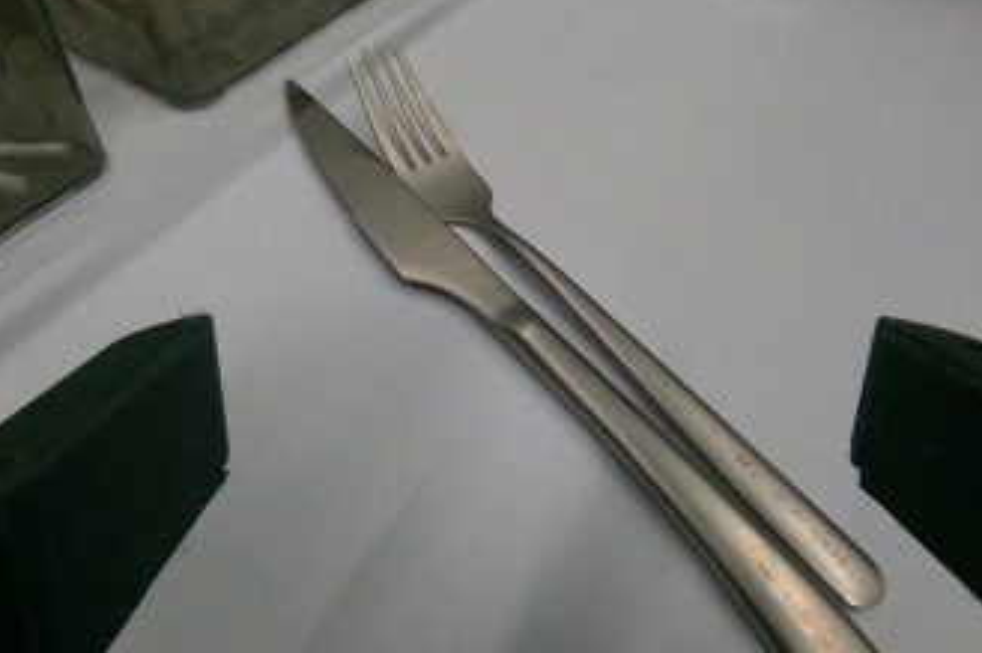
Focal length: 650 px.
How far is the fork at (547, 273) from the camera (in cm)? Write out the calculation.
Physical size ≈ 22.2 cm
Opposite edges: (349, 57), (854, 606)
Size in the image = √((854 - 349)² + (606 - 57)²) = 746 px
Distance from the camera = focal length × physical size / size in the image = 650 × 22.2 / 746 = 19.3 cm
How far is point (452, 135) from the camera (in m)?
0.217
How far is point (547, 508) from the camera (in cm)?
14.3
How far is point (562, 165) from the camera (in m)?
0.213
